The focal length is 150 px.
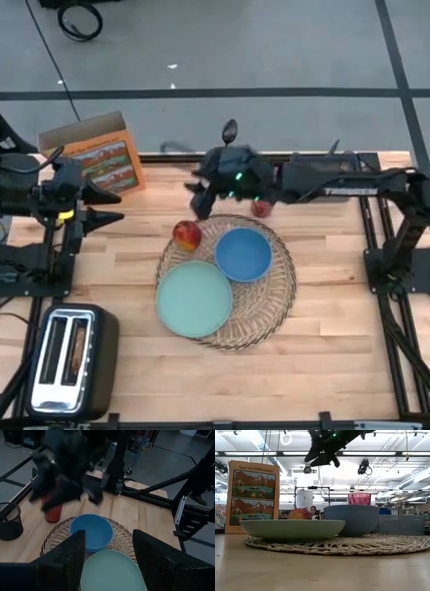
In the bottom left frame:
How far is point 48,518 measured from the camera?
1.800 feet

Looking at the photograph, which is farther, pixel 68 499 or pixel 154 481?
pixel 154 481

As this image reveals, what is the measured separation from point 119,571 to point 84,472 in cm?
35.7

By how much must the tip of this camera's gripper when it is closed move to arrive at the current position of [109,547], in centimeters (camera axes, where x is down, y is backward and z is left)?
(12.1, -44.4, -0.2)

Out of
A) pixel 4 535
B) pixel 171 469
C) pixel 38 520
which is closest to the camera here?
pixel 4 535

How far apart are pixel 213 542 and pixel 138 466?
197.8 cm

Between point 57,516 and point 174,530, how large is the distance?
1.808ft

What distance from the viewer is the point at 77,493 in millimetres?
276

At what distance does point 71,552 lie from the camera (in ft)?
0.221

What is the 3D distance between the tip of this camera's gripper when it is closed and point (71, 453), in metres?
0.189

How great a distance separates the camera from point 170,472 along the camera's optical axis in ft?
11.281

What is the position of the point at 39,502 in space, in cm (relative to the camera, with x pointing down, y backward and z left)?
(-3.7, -62.9, 30.6)

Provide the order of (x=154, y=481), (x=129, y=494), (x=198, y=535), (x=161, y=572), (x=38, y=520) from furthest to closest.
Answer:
(x=154, y=481) > (x=198, y=535) > (x=129, y=494) > (x=38, y=520) > (x=161, y=572)

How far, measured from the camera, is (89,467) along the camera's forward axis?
11.42 inches

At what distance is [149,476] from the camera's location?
303.5cm

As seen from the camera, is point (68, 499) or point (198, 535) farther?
point (198, 535)

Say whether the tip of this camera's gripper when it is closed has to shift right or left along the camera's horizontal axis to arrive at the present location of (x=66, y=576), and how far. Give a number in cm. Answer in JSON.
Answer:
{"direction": "left", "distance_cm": 2.1}

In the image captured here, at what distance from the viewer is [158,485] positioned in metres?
0.759

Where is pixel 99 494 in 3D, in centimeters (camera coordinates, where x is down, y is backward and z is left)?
(-2.9, -25.9, 1.4)

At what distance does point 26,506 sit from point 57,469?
392 millimetres

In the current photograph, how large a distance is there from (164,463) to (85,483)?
3997 millimetres

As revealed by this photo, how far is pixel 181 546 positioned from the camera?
2.168ft

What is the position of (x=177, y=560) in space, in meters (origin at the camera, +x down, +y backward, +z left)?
(0.021, -0.064, -0.030)

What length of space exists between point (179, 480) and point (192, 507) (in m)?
0.256

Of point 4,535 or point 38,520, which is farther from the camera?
point 38,520

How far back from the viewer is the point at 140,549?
0.092 metres

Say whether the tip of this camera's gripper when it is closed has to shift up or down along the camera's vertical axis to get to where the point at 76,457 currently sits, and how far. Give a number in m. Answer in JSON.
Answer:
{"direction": "up", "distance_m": 0.116}
